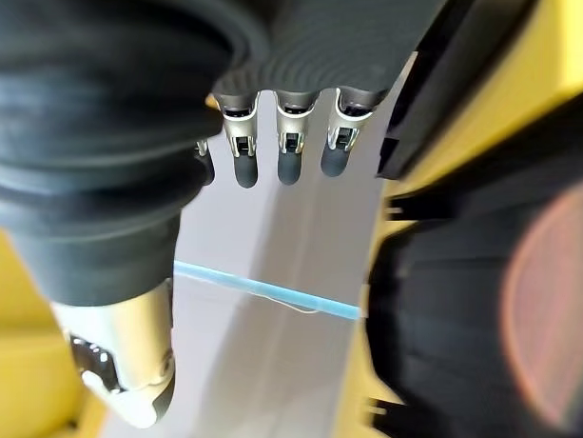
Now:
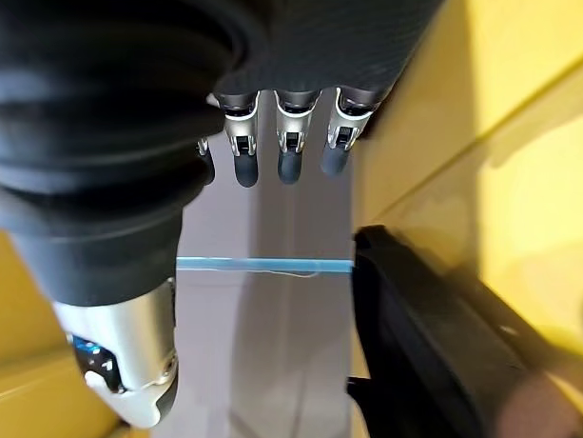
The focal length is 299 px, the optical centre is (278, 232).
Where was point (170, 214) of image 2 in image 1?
on the gripper
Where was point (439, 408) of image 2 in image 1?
out of view
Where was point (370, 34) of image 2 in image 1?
on the gripper
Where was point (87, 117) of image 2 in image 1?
on the gripper
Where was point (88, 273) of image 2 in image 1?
on the gripper
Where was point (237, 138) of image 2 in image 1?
on the gripper
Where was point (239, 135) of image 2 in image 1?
on the gripper
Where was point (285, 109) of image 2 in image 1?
on the gripper
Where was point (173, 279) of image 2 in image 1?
on the gripper
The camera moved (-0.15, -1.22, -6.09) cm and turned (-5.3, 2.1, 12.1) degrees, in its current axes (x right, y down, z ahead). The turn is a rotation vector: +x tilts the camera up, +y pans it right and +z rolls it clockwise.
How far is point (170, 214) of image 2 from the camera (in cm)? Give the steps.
In image 1: it moves with the camera, so can't triangulate
Depth ≈ 6.5 cm
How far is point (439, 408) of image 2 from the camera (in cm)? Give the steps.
In image 1: out of view, so can't triangulate
Depth ≈ 11.1 cm
